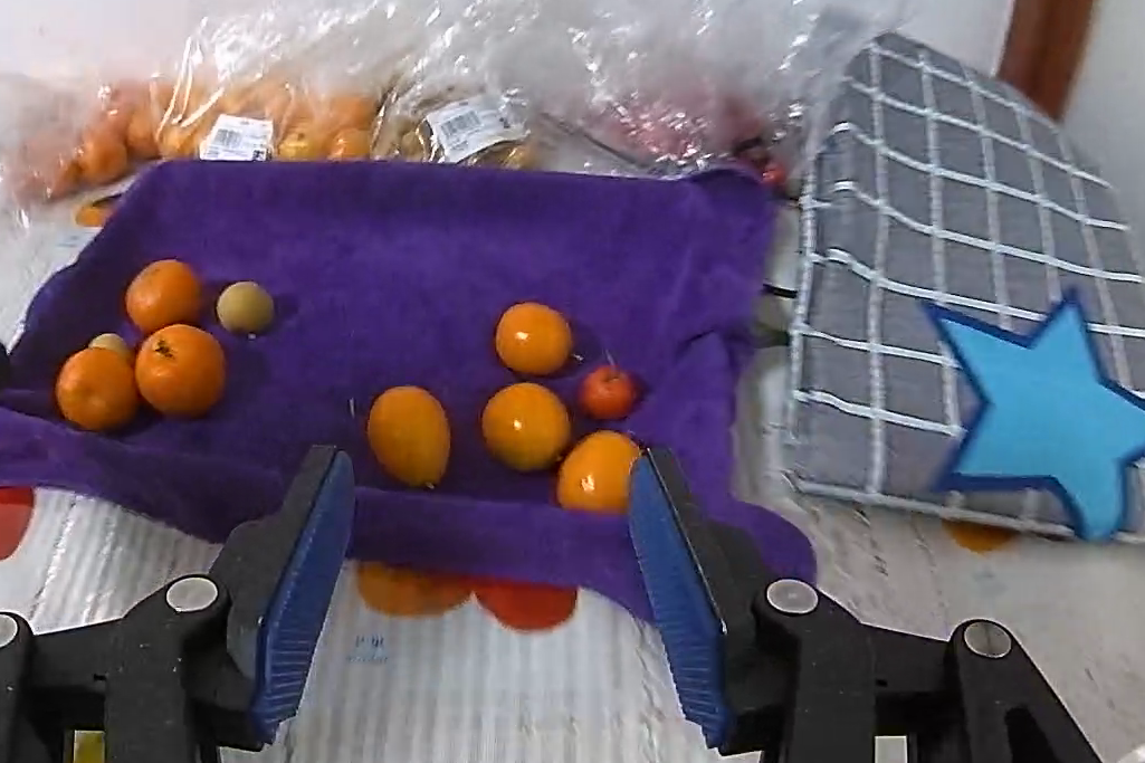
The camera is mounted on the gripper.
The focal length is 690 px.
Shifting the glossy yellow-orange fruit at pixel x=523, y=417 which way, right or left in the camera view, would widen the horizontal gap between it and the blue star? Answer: Left
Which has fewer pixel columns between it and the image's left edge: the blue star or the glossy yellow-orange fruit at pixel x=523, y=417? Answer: The glossy yellow-orange fruit
